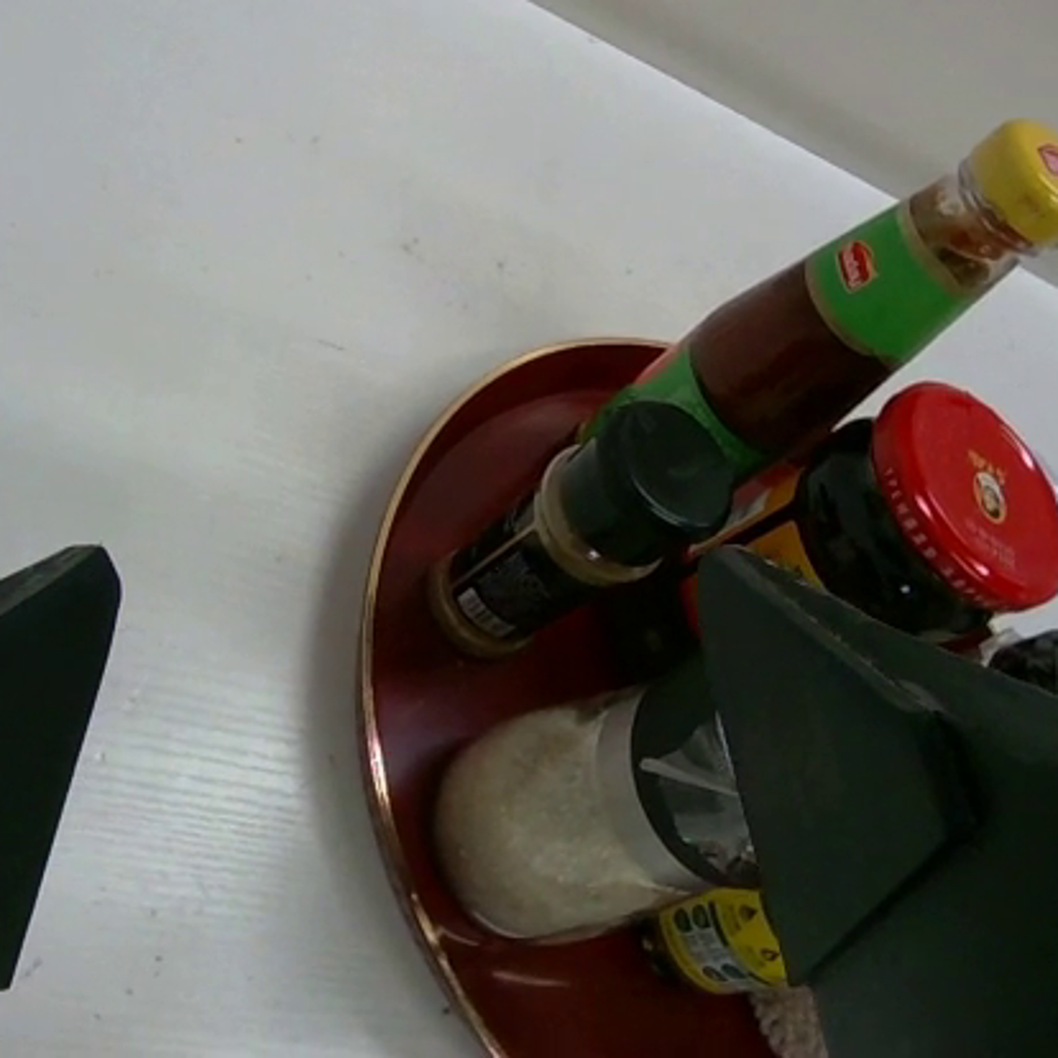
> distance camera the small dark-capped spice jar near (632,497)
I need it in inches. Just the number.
9.7
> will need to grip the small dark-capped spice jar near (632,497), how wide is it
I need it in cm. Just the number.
3.5
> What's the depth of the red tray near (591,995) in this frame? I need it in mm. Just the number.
292
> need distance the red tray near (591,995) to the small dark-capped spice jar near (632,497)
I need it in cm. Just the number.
15.6
